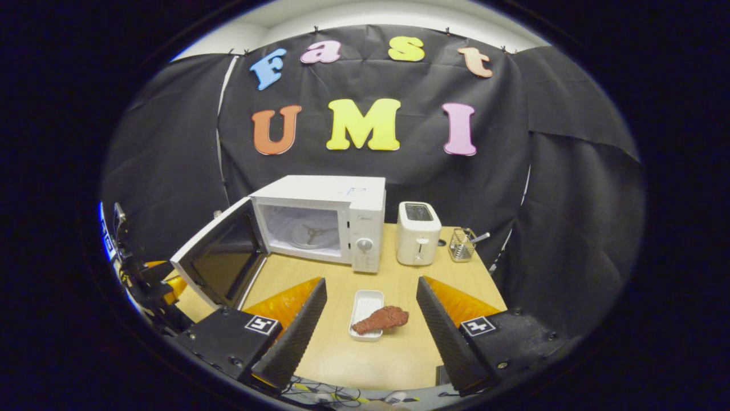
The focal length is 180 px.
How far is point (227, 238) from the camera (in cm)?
38.5
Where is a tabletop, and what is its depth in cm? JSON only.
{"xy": [393, 342], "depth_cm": 28.8}
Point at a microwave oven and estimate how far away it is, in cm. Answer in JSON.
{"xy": [328, 220], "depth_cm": 67.9}
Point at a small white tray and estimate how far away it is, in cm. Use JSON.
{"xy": [366, 311], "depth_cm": 36.6}
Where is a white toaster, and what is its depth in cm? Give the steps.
Location: (417, 233)
Edge pixels: (397, 232), (440, 235)
Size in the image = sqrt((440 - 397)^2 + (235 - 232)^2) = 43 px
Actual size ≈ 12.8 cm
Depth = focal length * actual size / size in the image = 180 * 12.8 / 43 = 53.6 cm
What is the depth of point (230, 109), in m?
0.745
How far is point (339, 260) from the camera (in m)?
0.536
